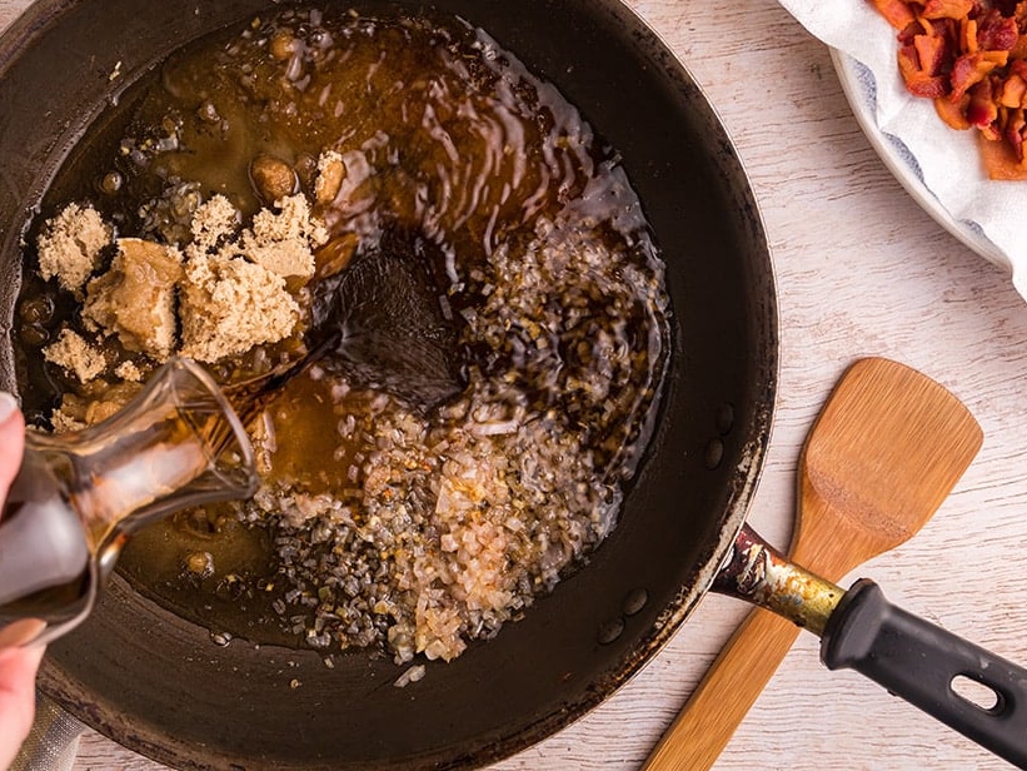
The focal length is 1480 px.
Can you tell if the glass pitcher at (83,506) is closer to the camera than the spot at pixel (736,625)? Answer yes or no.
yes
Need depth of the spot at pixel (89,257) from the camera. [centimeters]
I'd estimate 49.3 cm.
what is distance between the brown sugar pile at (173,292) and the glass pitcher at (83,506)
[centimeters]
Somewhere around 11.9 cm.
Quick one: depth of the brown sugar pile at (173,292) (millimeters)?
481 mm, roughly.
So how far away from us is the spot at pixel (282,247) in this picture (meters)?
I'd say 0.486 m.
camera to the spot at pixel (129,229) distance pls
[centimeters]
49.7 cm.
